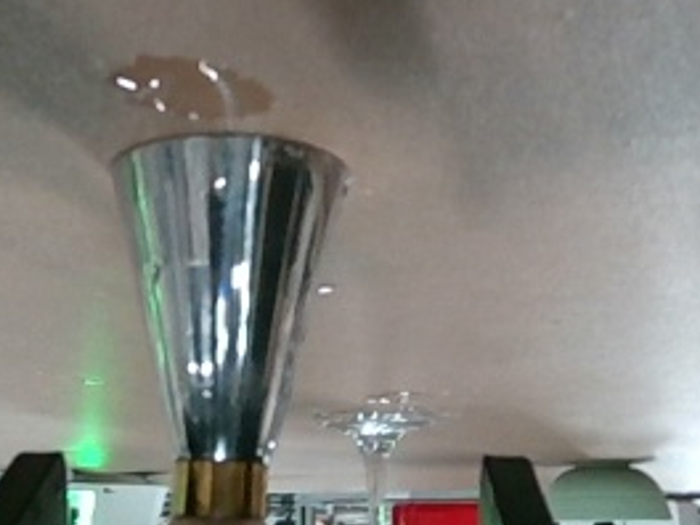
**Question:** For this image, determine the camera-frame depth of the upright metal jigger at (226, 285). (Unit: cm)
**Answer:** ~16.8 centimeters

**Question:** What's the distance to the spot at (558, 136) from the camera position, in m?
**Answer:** ~0.161 meters

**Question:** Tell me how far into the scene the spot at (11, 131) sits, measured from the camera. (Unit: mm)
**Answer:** ~154 millimeters

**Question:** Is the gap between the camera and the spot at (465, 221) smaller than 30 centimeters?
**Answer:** yes

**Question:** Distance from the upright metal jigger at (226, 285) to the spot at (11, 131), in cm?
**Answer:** ~4.2 centimeters

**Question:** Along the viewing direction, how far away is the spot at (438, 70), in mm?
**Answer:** ~135 millimeters

